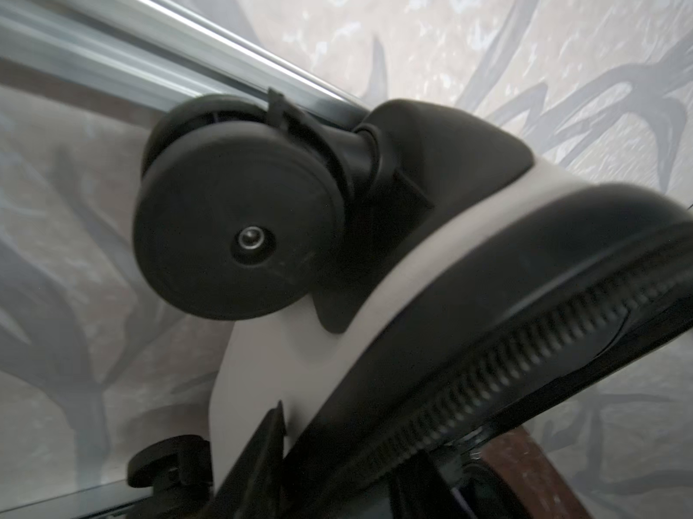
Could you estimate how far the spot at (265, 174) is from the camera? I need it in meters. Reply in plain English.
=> The range from the camera to the spot at (265, 174) is 0.065 m.
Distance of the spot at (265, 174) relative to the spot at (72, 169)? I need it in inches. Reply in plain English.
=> The estimated distance from the spot at (265, 174) to the spot at (72, 169) is 5.3 in.
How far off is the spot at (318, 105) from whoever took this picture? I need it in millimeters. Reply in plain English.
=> The distance between the lens and the spot at (318, 105) is 124 mm.
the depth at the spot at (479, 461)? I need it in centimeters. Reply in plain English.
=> Relative to the camera, the spot at (479, 461) sits at a depth of 39.8 cm.
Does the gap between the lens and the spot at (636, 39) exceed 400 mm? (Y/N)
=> N
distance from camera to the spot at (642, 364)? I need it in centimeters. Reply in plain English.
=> Relative to the camera, the spot at (642, 364) sits at a depth of 58.2 cm.
